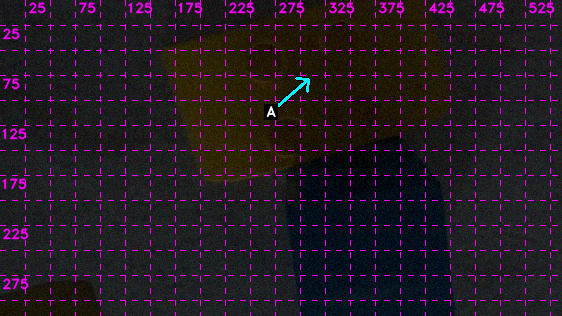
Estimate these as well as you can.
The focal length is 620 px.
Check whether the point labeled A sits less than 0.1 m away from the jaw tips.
yes
